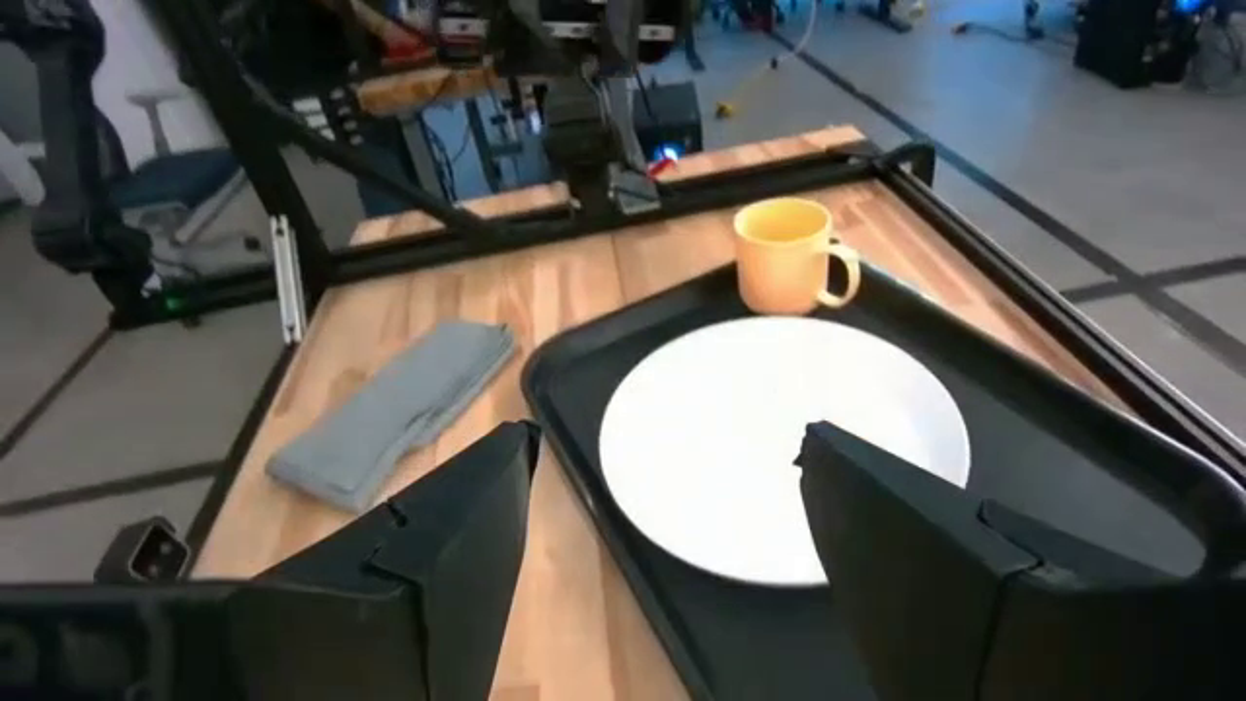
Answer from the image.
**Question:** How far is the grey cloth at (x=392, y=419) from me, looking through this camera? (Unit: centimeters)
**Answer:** 56.9 centimeters

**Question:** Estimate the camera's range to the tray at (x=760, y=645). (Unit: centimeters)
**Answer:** 36.7 centimeters

